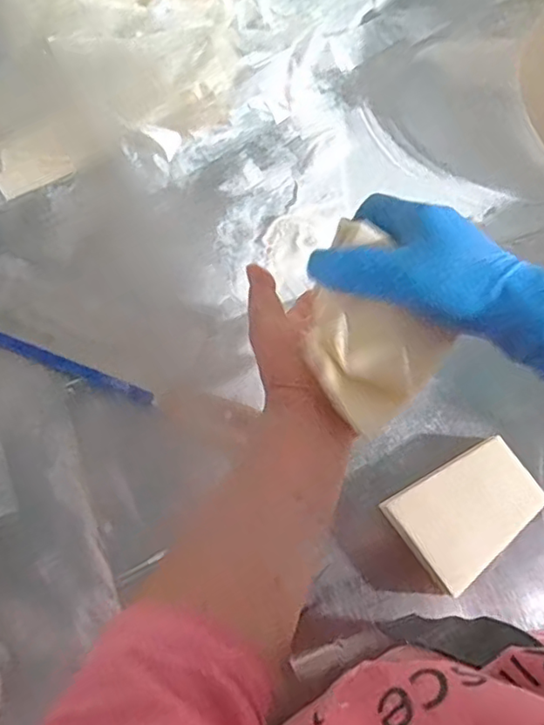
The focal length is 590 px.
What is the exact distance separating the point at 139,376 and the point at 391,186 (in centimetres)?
31.2

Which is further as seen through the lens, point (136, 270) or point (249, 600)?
point (136, 270)

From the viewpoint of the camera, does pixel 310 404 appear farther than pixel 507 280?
Yes

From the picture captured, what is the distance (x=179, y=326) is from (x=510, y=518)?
323mm

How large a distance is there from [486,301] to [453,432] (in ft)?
0.745

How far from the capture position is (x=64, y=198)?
58.5 cm

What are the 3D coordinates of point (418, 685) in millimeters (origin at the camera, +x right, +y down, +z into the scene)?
(53, 118, 218)

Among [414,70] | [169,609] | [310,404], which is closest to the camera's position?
[169,609]

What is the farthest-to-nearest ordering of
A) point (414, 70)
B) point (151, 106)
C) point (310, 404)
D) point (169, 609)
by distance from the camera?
point (414, 70)
point (151, 106)
point (310, 404)
point (169, 609)

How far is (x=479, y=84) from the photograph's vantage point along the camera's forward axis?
0.619 meters

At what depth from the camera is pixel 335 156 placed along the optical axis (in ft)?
1.958

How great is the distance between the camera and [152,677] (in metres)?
0.254

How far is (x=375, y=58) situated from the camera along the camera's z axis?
0.632m

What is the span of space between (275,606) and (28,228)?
1.461 feet

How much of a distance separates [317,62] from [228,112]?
4.40 inches

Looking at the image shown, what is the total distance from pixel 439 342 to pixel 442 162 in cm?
32.6

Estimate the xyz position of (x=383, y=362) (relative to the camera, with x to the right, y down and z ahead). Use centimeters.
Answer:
(6.5, 0.0, 34.5)

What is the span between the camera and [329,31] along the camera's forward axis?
63.5 centimetres

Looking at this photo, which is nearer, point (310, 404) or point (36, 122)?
point (310, 404)

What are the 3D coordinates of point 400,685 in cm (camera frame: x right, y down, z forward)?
(4.8, 11.9, 22.2)

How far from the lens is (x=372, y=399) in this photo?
1.133ft

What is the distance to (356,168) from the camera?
1.946 feet

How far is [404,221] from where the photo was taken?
1.142ft
